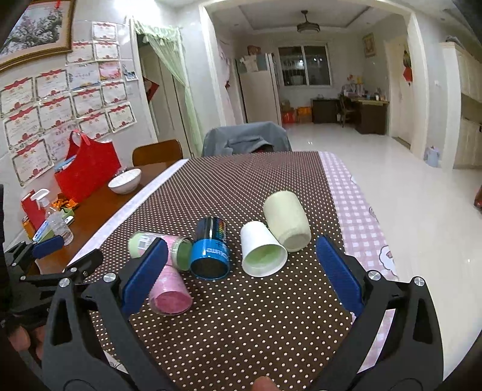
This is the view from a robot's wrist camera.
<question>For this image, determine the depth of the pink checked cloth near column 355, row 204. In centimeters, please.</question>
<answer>around 39.6 cm</answer>
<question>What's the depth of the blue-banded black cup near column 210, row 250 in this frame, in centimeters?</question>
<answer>around 28.0 cm</answer>
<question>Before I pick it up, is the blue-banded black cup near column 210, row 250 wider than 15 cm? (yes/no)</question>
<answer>no</answer>
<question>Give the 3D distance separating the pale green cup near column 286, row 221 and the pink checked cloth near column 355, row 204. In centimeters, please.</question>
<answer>around 22.2 cm</answer>
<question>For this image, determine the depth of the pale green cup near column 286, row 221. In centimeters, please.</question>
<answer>around 30.9 cm</answer>
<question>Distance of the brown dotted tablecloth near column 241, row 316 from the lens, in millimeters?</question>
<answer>around 227 mm</answer>
